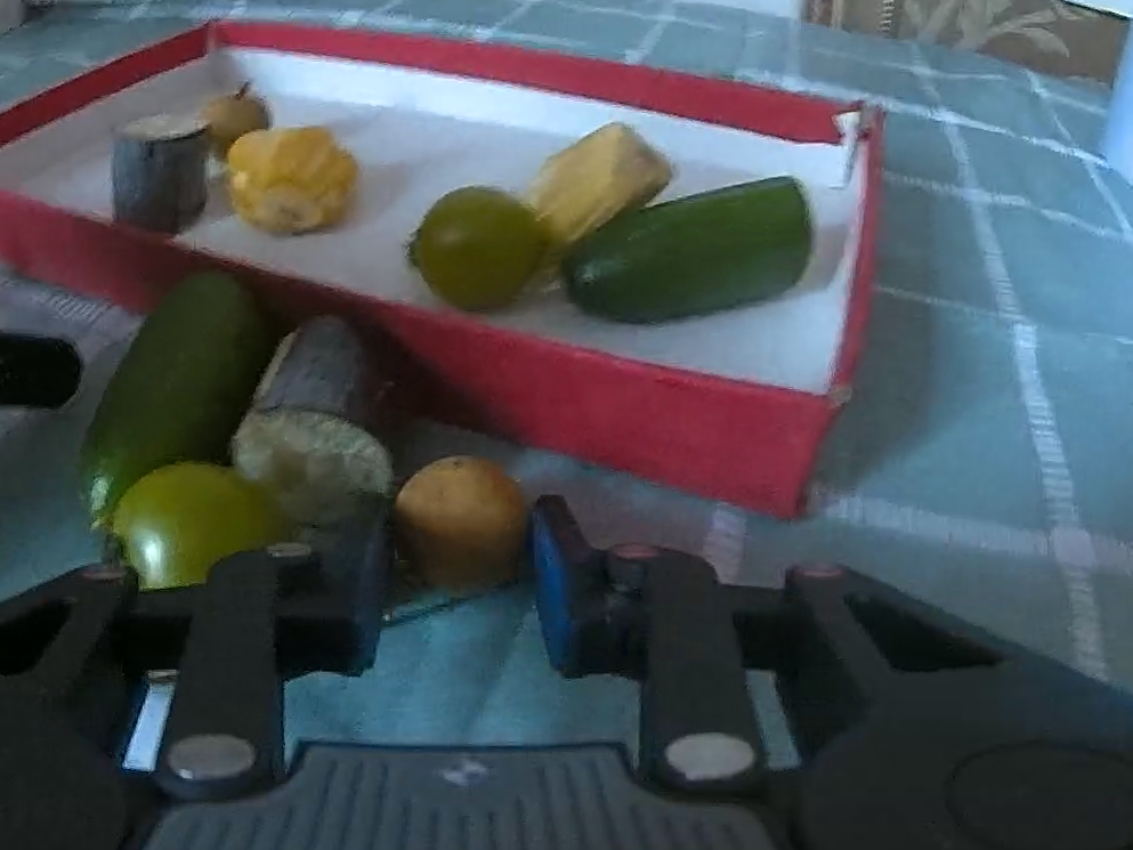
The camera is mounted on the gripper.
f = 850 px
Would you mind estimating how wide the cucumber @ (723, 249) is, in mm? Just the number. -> 33
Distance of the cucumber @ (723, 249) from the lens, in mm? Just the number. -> 229
